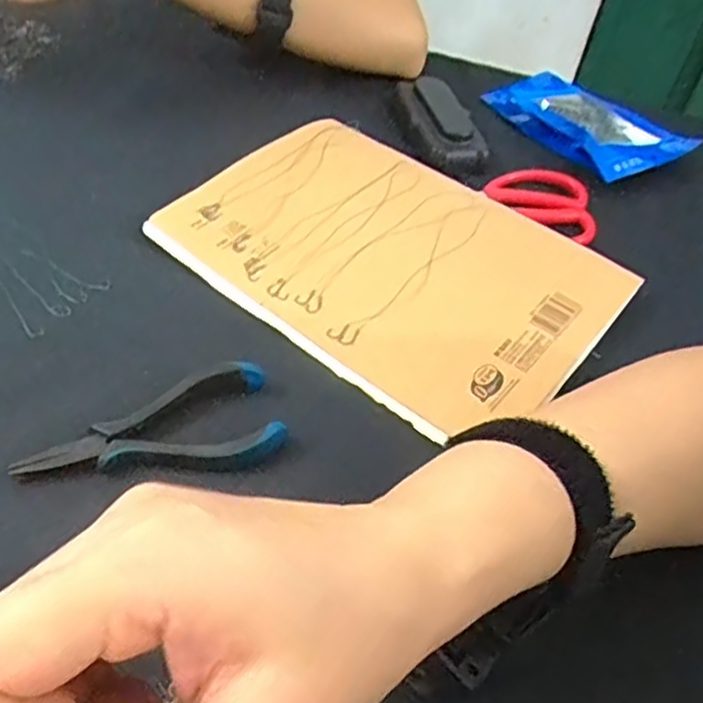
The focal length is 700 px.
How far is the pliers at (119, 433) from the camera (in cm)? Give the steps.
Opposite edges: (8, 474), (265, 378)
Actual size across the view ≈ 13.0 cm
Size in the image = √((265 - 8)² + (474 - 378)²) = 274 px
Distance = focal length · actual size / size in the image = 700 · 13.0 / 274 = 33.2 cm
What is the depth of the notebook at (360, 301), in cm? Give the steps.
Opposite edges: (239, 159), (566, 384)
Actual size across the view ≈ 24.8 cm
Size in the image = √((566 - 239)² + (384 - 159)²) = 397 px
Distance = focal length · actual size / size in the image = 700 · 24.8 / 397 = 43.7 cm
